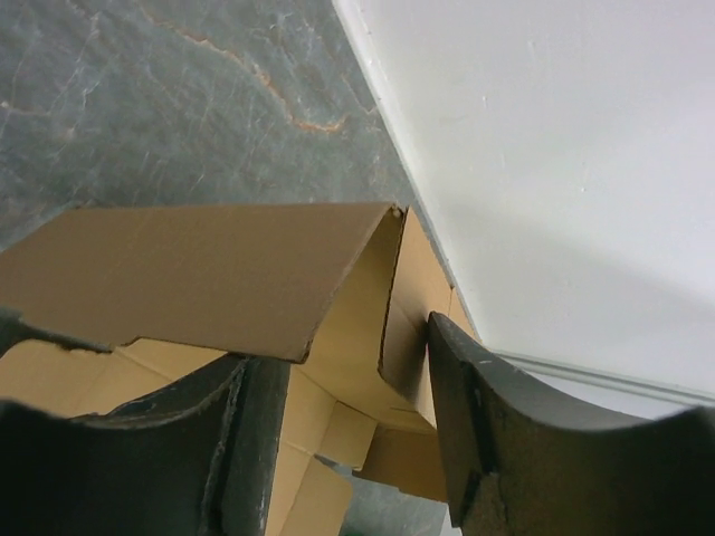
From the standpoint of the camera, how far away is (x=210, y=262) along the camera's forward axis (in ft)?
0.460

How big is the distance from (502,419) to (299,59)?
0.348 m

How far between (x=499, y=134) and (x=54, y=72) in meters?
0.410

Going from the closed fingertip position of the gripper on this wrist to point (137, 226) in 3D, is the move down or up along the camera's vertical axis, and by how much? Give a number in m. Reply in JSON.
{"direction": "up", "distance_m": 0.037}

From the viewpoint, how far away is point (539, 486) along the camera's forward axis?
0.058 m

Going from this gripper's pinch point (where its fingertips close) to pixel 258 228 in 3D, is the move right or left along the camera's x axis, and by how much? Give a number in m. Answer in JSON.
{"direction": "left", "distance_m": 0.033}

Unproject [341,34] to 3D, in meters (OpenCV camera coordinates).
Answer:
(-0.021, -0.213, 0.395)

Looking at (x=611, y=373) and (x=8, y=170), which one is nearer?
(x=8, y=170)

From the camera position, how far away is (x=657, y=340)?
74.0 centimetres

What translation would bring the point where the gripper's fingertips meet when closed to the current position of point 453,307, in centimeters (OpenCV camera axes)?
(3.9, -0.4, 3.1)

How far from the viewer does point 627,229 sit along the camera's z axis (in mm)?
541

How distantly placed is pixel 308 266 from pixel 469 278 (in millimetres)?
691

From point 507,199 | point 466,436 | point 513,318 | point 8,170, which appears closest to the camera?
point 466,436

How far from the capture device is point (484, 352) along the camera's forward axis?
0.360 feet

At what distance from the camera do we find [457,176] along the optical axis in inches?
22.20

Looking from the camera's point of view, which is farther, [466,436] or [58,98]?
[58,98]

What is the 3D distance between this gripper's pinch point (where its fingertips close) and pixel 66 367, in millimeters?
172

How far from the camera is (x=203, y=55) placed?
10.81 inches

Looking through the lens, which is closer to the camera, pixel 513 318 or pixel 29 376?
pixel 29 376

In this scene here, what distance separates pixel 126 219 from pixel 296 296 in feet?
0.360

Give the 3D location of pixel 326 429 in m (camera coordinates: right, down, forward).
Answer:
(-0.039, 0.165, 0.450)

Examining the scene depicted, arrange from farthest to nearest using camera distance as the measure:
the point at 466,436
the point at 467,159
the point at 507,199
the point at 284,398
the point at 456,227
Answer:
the point at 456,227 → the point at 507,199 → the point at 467,159 → the point at 284,398 → the point at 466,436

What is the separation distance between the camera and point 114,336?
130 millimetres

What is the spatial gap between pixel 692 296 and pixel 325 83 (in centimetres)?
58.0

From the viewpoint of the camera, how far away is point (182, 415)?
6.9 cm

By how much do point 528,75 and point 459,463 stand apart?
15.99 inches

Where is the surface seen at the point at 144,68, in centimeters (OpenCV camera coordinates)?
(-12.3, -11.2, 24.3)
